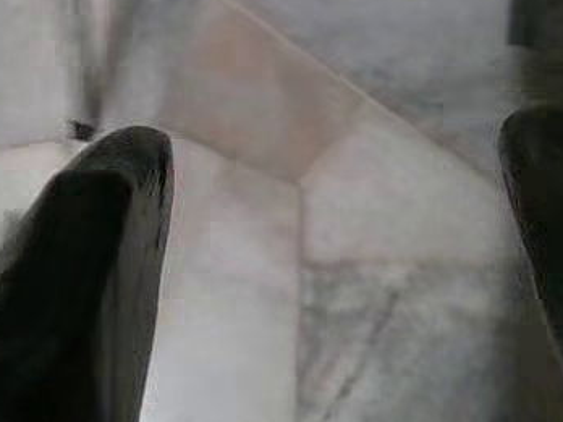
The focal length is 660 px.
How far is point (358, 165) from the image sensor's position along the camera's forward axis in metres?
0.696

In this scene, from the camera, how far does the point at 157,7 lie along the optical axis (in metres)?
0.640

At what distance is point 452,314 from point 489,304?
0.043 metres

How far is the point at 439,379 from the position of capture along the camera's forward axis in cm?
74.4

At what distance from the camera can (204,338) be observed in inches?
27.40

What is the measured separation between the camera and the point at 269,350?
0.709 metres

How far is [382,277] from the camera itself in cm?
71.7

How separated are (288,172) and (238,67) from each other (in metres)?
0.121

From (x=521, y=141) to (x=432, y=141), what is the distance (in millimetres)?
626

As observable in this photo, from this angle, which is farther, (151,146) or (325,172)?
(325,172)

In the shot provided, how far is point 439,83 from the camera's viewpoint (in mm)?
697

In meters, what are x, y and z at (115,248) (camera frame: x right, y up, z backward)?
(-0.017, -0.004, -0.066)

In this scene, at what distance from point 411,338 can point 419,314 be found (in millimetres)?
27

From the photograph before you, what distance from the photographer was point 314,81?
0.677m

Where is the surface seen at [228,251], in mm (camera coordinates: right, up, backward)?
(-55, -42, -687)

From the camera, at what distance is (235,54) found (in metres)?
0.659

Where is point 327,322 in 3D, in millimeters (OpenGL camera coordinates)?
(48, -117, -715)

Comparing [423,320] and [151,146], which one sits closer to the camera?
[151,146]

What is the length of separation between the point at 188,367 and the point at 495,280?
34.2 cm

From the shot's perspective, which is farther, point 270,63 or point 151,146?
point 270,63

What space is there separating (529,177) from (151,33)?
0.601 metres
